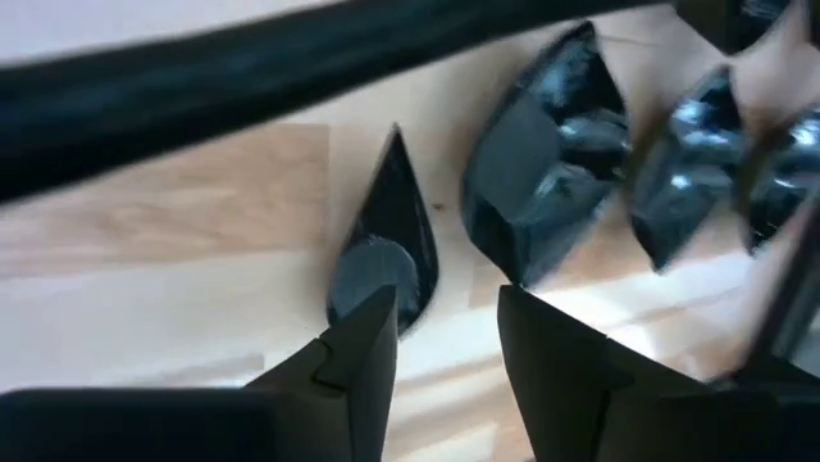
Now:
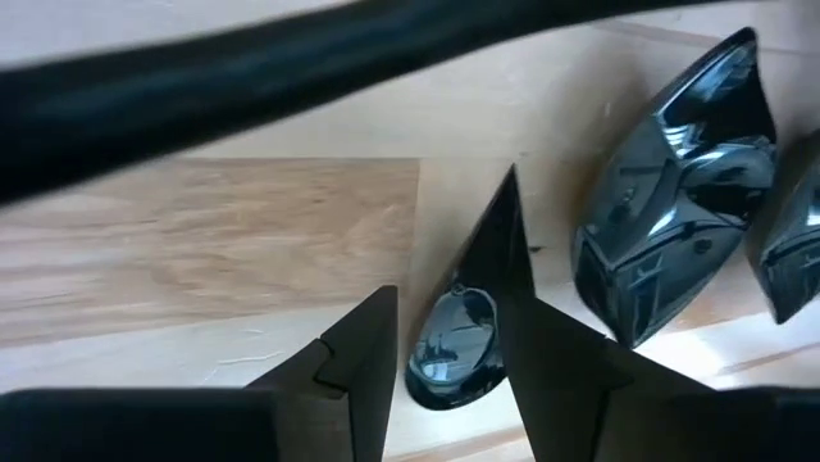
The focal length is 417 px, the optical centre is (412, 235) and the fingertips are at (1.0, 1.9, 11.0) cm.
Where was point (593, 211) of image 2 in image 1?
[482, 173]
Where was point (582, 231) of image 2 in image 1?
[474, 191]
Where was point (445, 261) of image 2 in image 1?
[352, 213]
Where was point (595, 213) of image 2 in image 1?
[484, 176]
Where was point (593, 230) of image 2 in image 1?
[485, 190]
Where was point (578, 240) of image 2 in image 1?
[471, 199]
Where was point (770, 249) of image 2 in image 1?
[641, 207]
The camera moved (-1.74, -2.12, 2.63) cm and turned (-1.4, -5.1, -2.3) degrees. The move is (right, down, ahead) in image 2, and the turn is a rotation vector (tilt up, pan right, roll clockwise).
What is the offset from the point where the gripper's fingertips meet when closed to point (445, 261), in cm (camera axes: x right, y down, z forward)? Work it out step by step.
Match in image 1: (352, 213)
Lens distortion: small
With the camera's turn undone = (352, 213) rotated by (1.4, 5.1, 2.3) degrees = (391, 201)
Parallax in y = 201 - 261 = -60 px
Pixels from centre = 201 - 235 = -34 px
Depth = (focal length × move down - pixels from centre × move ahead) / parallax = (417 × (-2.12) - (-34) × 2.63) / (-60) = (-884.04 - (-89.42)) / (-60) = -794.62 / (-60) = 13.2 cm
Right of the camera = (x - centre x) × depth / focal length = (445 - 412) × 13.2 / 417 = 1.0 cm
Down from the camera = (y - centre y) × depth / focal length = (261 - 235) × 13.2 / 417 = 0.8 cm
Offset = (right, down, depth) - fingertips = (1.0, 0.8, 13.2) - (1.0, 1.9, 11.0) = (0.0, -1.1, 2.2) cm
Would closing now pinch that exact spot? no
